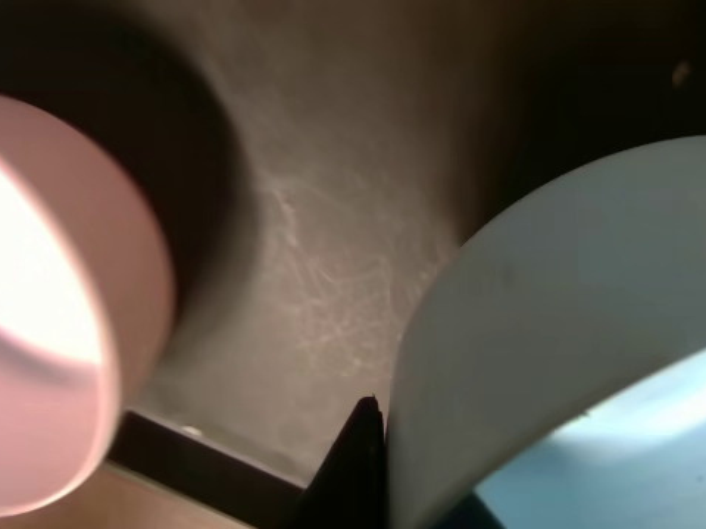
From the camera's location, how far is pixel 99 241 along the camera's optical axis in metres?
0.112

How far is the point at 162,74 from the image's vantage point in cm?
12.8

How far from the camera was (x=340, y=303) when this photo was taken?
0.143 meters

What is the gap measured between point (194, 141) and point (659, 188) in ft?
0.373

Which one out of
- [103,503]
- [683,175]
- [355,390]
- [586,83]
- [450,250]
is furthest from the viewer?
[103,503]

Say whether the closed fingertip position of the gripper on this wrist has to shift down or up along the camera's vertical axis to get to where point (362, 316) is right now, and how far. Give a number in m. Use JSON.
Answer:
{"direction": "up", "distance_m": 0.019}

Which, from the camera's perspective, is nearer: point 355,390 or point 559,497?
point 559,497

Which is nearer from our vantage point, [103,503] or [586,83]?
[586,83]

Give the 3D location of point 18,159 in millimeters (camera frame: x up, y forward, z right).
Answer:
(22, 104, -70)

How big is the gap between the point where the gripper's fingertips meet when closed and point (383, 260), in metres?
0.054

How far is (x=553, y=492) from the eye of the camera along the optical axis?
119mm

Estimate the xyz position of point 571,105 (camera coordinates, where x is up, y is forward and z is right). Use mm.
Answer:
(39, 112, 53)

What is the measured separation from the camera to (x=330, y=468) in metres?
0.066

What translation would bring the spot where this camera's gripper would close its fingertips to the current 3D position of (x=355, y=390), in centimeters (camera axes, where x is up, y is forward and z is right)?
(-0.6, 5.9, -0.5)

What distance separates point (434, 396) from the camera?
0.219 feet

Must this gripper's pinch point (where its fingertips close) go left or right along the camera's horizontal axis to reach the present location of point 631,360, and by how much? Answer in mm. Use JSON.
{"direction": "right", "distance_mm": 21}

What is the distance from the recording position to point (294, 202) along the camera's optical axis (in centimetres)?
13.4

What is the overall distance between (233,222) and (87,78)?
5.4 centimetres

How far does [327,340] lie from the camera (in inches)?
5.86

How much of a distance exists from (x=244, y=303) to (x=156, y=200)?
0.039 meters

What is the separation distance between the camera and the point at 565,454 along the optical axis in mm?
125

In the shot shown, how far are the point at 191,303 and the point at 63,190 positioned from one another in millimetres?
54

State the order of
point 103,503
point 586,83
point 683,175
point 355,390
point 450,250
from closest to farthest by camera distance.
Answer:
point 683,175 < point 586,83 < point 450,250 < point 355,390 < point 103,503

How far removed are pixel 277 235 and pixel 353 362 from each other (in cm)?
4.6

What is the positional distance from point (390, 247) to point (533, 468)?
0.233 ft

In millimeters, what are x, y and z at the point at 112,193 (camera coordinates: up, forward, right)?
(19, 127, -62)

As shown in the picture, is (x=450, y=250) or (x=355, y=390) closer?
(x=450, y=250)
